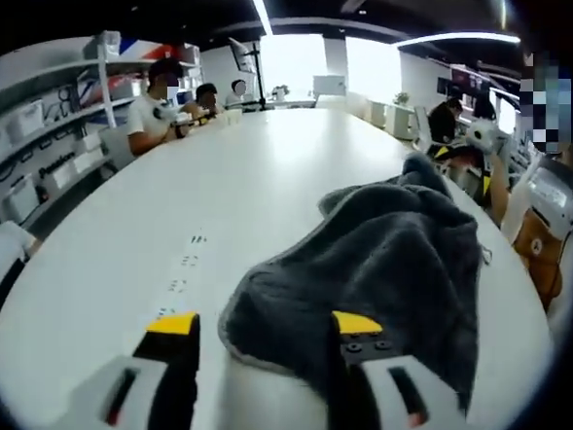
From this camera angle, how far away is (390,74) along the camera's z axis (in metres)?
4.564

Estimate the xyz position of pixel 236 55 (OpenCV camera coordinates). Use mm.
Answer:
(-414, -1442, 1390)

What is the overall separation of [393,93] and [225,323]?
22.873 feet

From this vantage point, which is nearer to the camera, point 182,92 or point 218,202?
point 218,202

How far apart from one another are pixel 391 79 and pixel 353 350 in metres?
7.033

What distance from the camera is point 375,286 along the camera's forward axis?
0.518 ft

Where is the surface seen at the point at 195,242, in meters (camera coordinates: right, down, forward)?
(-0.135, 0.041, 0.279)

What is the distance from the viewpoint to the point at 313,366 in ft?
0.412

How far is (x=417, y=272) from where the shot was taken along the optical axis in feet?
0.500

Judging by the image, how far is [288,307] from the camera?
0.170 metres

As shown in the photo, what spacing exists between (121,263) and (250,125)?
99.1cm

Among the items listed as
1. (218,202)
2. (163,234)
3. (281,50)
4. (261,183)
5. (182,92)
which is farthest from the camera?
(281,50)

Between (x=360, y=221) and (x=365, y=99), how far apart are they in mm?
6767

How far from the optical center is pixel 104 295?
0.609ft

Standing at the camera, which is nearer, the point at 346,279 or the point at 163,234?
the point at 346,279

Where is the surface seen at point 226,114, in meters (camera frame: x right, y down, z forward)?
(-0.358, -0.618, 1.102)

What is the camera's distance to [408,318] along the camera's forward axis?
0.129 m

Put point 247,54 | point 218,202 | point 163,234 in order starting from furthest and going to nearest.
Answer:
point 247,54
point 218,202
point 163,234

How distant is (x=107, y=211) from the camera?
0.382 metres

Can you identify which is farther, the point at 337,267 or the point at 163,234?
the point at 163,234

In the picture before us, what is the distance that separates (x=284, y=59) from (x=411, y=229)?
20.602ft

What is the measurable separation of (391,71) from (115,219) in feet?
23.238

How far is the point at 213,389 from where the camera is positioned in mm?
118
